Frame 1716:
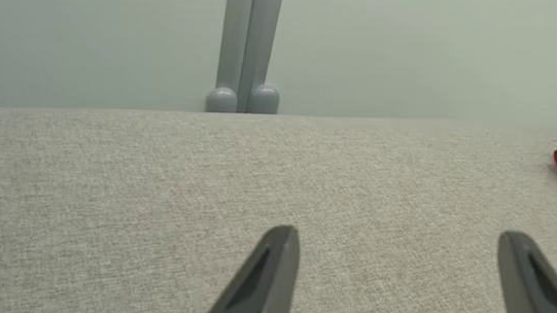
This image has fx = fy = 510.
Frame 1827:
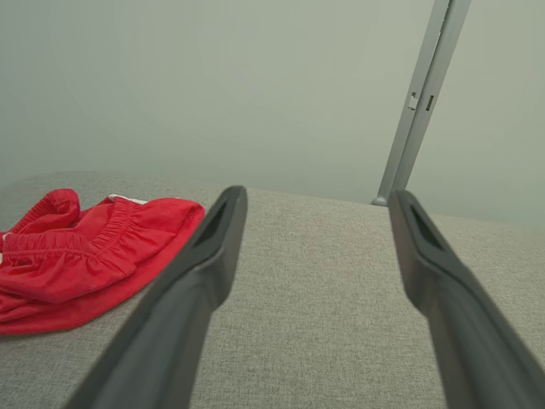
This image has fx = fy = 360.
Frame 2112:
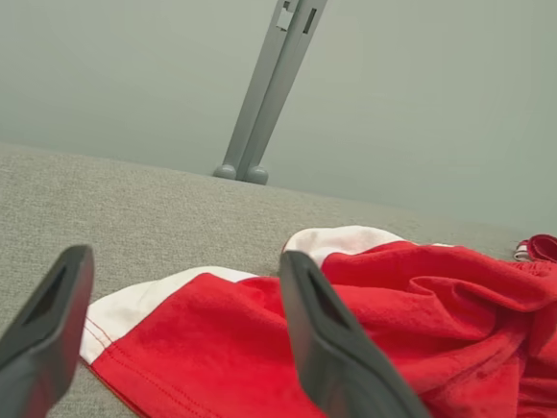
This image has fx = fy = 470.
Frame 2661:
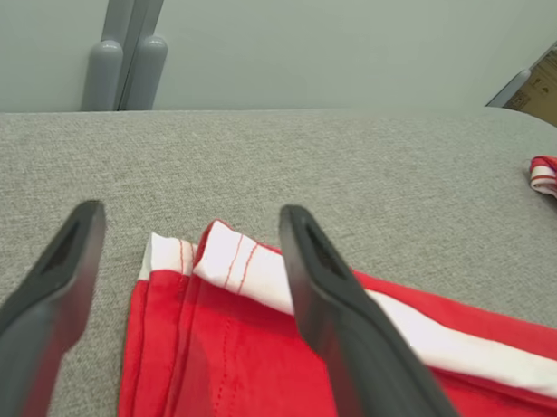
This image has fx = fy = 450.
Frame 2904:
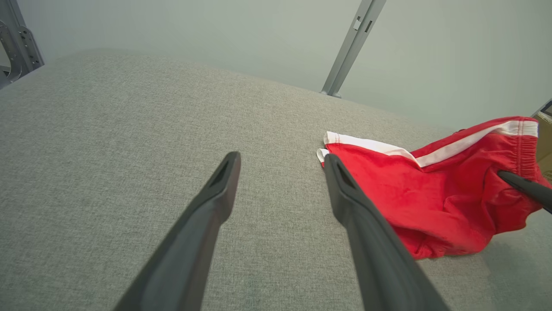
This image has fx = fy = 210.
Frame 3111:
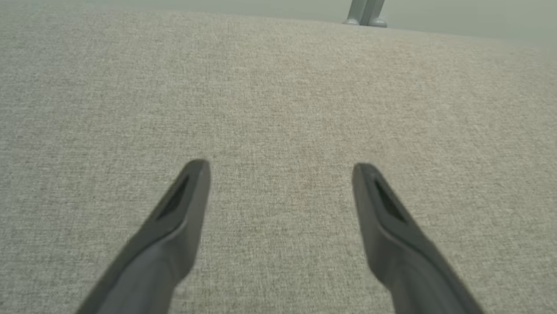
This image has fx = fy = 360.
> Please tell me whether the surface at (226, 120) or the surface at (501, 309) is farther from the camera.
the surface at (226, 120)
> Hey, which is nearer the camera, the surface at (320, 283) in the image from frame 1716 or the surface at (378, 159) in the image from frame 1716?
Looks like the surface at (320, 283) in the image from frame 1716.
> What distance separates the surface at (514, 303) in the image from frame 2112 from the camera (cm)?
23.4 centimetres or so.
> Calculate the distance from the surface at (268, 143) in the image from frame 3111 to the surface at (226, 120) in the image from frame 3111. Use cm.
It comes to 3.0 centimetres.
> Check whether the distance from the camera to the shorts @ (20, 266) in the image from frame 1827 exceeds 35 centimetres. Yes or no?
No.
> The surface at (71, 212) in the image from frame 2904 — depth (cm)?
Close to 15.4 centimetres.
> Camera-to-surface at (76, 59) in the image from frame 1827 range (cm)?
59.1 centimetres, roughly.
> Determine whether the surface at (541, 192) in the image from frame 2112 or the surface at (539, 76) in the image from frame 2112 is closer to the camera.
Closer: the surface at (539, 76) in the image from frame 2112
